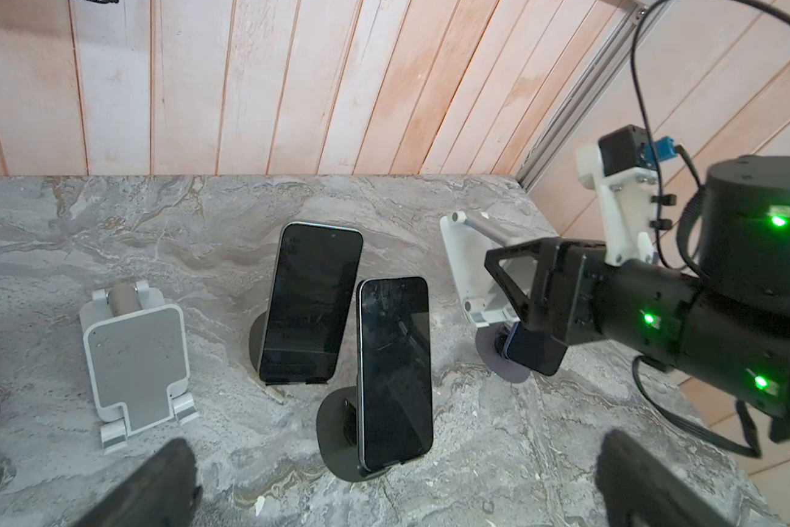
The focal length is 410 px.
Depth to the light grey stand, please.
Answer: 0.317 metres
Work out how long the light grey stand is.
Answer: 0.118 metres
